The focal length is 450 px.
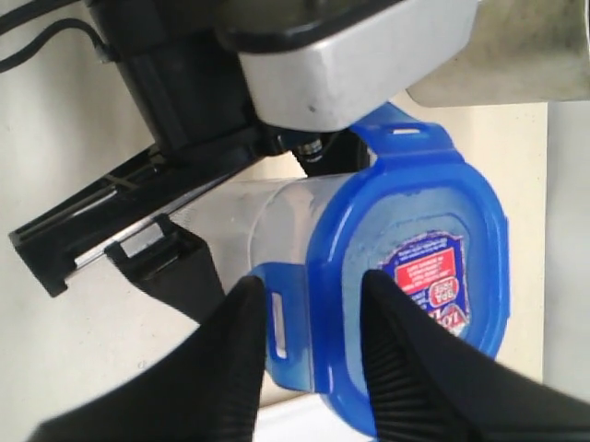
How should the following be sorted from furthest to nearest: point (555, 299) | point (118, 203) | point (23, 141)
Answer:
point (555, 299), point (23, 141), point (118, 203)

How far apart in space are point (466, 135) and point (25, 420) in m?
0.330

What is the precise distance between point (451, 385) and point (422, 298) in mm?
66

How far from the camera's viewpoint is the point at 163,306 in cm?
24.8

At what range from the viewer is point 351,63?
93mm

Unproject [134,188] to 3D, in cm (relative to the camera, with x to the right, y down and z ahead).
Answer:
(-4.5, -0.4, 13.0)

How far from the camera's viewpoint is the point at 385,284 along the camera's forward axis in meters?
0.106

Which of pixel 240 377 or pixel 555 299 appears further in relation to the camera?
pixel 555 299

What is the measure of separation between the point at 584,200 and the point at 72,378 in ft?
1.494

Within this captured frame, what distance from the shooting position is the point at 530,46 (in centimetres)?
26.2

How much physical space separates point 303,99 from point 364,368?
0.212 feet

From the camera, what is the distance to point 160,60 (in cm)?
11.2

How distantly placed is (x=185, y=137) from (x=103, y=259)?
13.5 cm

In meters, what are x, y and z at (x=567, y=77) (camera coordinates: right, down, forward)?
(0.152, -0.069, 0.255)

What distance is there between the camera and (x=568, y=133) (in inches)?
16.42

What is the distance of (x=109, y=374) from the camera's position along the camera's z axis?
0.782 feet

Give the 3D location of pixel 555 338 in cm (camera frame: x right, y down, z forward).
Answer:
(25.4, 13.3, 44.5)

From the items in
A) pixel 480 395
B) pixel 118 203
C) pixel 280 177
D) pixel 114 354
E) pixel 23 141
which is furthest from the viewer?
pixel 280 177

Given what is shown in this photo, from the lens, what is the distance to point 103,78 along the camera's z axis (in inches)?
8.65

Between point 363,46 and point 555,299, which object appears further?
point 555,299

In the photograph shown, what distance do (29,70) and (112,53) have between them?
118 millimetres

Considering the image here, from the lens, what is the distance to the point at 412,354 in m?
0.076
